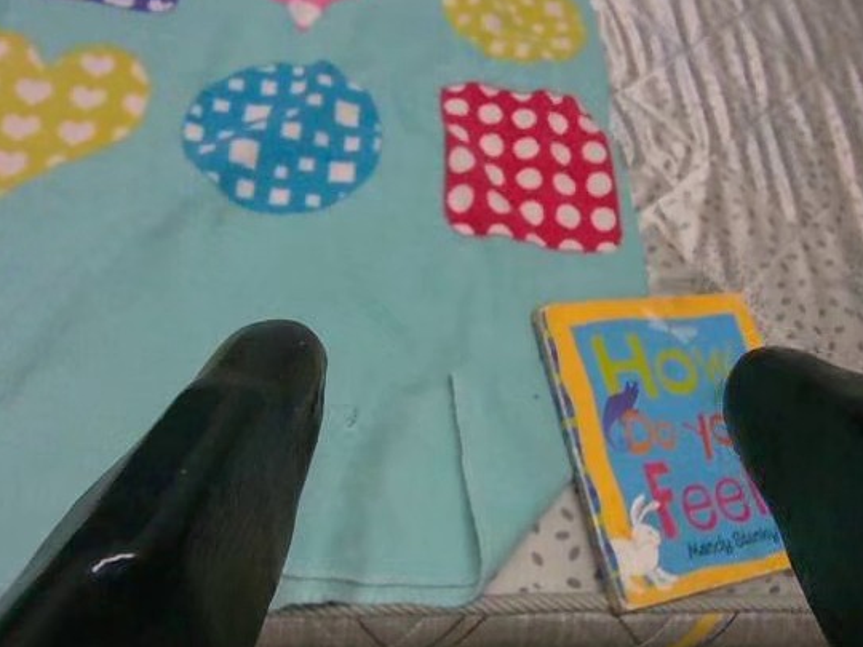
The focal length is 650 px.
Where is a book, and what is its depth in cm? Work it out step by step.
Location: (670, 440)
Edge pixels: (639, 301), (716, 588)
Size in pixels = sqrt((716 - 639)^2 + (588 - 301)^2) = 297 px
Actual size ≈ 18.8 cm
Distance from the camera = focal length * actual size / size in pixels = 650 * 18.8 / 297 = 41.1 cm
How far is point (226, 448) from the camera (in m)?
0.066
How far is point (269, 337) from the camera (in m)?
0.092
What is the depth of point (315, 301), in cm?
39.5
